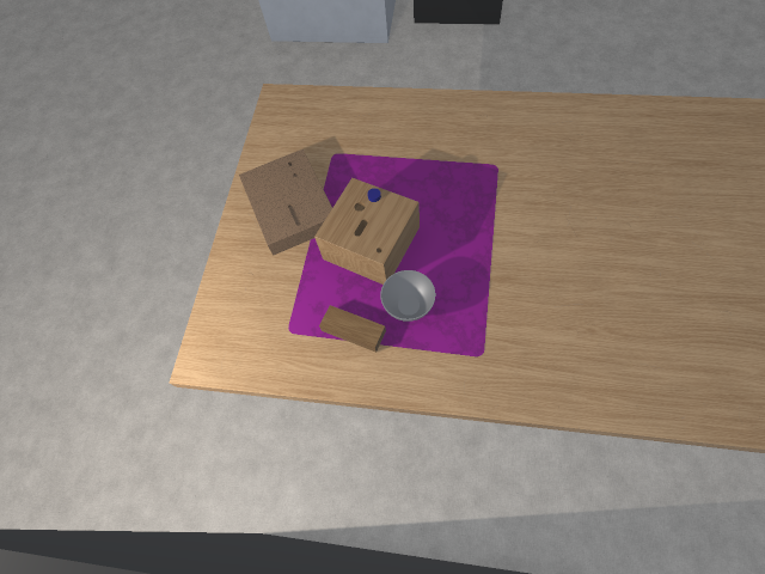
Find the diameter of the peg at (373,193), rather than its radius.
2 centimeters

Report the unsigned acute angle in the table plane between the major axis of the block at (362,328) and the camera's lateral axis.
24°

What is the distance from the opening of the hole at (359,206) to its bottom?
1 centimeter

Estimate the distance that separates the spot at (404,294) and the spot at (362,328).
10 centimeters

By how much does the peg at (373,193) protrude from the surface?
1 centimeter

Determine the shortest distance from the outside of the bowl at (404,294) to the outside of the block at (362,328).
2 centimeters

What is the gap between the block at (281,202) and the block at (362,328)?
15 centimeters

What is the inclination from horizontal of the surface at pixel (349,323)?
0°

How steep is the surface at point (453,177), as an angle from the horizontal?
0°

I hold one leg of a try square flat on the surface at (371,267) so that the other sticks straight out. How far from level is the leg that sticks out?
0°

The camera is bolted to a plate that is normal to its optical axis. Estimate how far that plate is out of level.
26°

